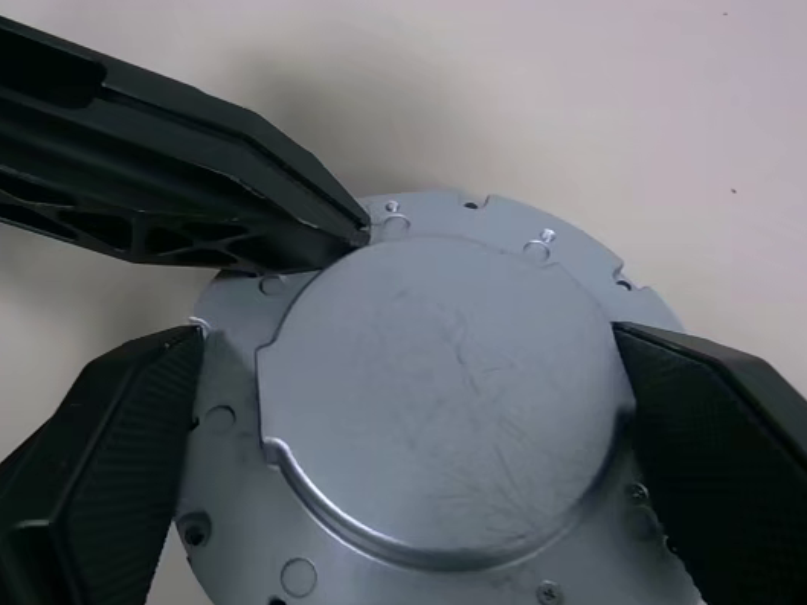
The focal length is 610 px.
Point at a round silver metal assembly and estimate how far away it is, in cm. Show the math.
Pixel: (409, 470)
Endpoints: (199, 418), (626, 418)
Apparent size = 626 - 199 = 427 px
True size ≈ 6.2 cm
Depth = focal length · true size / apparent size = 610 · 6.2 / 427 = 8.9 cm
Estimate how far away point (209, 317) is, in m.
0.099
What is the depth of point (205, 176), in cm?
9.1
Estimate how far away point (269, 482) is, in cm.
8.4
